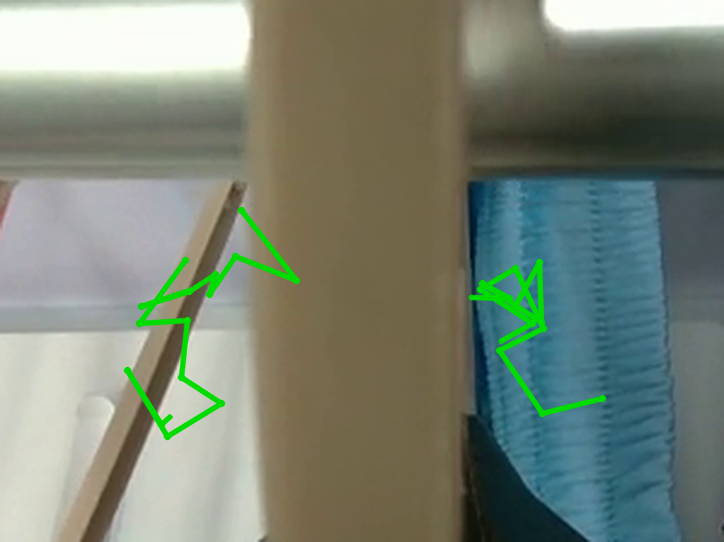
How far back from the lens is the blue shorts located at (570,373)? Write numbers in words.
eight inches
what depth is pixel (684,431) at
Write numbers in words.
twenty-two inches
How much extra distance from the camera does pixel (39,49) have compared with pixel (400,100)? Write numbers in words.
one inch
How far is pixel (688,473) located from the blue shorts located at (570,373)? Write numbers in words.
sixteen inches
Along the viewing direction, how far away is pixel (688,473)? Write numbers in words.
twenty-two inches
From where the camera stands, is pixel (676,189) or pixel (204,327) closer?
pixel (676,189)
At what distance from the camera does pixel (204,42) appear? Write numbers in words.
three inches
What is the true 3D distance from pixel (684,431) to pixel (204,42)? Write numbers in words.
twenty-two inches
